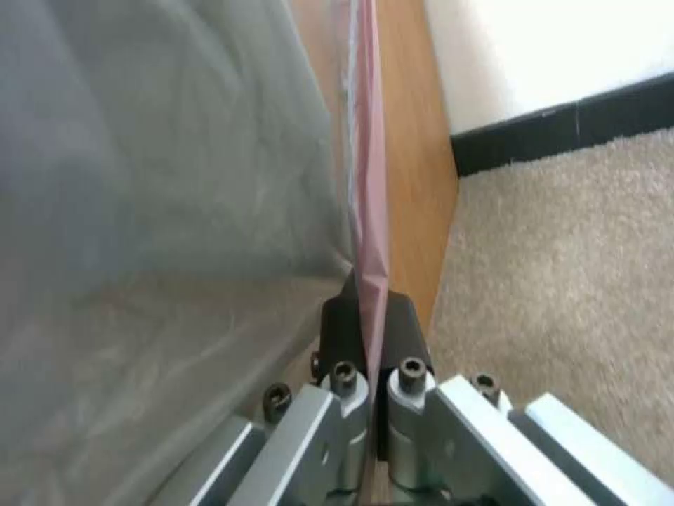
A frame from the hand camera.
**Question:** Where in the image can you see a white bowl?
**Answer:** I can't spot any white bowl.

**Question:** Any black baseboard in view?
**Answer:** yes

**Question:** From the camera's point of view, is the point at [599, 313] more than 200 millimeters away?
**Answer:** yes

